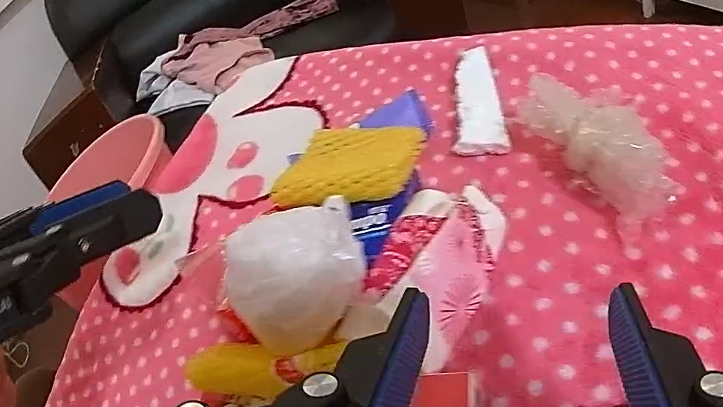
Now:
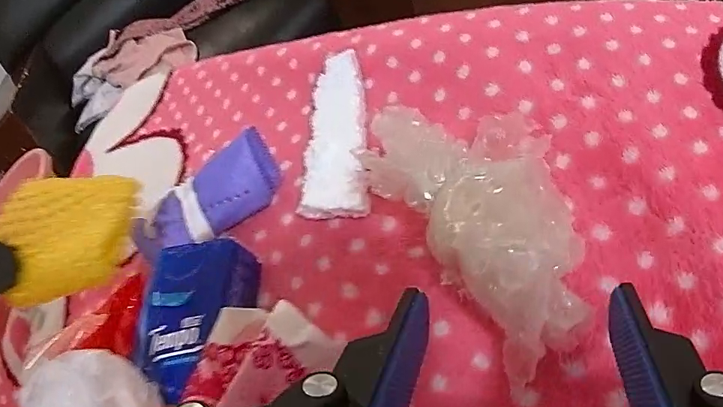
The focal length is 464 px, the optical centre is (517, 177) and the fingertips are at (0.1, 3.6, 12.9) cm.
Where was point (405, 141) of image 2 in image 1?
[551, 93]
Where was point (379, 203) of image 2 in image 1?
[519, 143]
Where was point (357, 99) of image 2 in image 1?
[492, 79]
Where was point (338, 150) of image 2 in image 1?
[485, 109]
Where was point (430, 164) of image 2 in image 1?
[569, 108]
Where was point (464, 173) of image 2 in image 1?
[594, 112]
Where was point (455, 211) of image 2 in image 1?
[590, 131]
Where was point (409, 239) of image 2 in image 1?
[541, 167]
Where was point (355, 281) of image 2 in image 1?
[504, 192]
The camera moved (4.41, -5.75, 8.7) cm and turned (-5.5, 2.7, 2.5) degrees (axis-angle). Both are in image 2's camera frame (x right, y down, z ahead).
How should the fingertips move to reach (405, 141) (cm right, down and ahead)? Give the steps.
Match in image 1: (551, 93)
Lens distortion: small
Corrected for the turn = (551, 93) rotated by (5.5, -2.7, -2.5) degrees = (525, 45)
Shift in x = 525 - 405 = 120 px
Pixels from centre = 525 - 517 = 8 px
Depth = (focal length * move right - pixels from centre * move ahead) / shift = (464 * 4.41 - 8 * 8.7) / 120 = (2046.24 - 69.6) / 120 = 1976.64 / 120 = 16.5 cm
Right of the camera = (x - centre x) * depth / focal length = (405 - 517) * 16.5 / 464 = -4.0 cm
Down from the camera = (y - centre y) * depth / focal length = (141 - 177) * 16.5 / 464 = -1.3 cm
From the fingertips = (right, down, depth) - fingertips = (-4.0, -1.3, 16.5) - (0.1, 3.6, 12.9) = (-4.1, -4.9, 3.6) cm
If I closed now, would that point be between the fingertips? no
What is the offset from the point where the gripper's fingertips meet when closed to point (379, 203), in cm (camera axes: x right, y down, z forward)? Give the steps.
Match in image 1: (519, 143)
Lens distortion: small
Corrected for the turn = (519, 143) rotated by (5.5, -2.7, -2.5) degrees = (495, 98)
Shift in x = 495 - 379 = 116 px
Pixels from centre = 495 - 517 = -22 px
Depth = (focal length * move right - pixels from centre * move ahead) / shift = (464 * 4.41 - (-22) * 8.7) / 116 = (2046.24 - (-191.4)) / 116 = 2237.64 / 116 = 19.3 cm
Right of the camera ~ -6.0 cm
Down from the camera ~ 1.1 cm
From the fingertips = (right, down, depth) - fingertips = (-6.0, 1.1, 19.3) - (0.1, 3.6, 12.9) = (-6.1, -2.5, 6.4) cm
If I closed now, would that point be between the fingertips? no
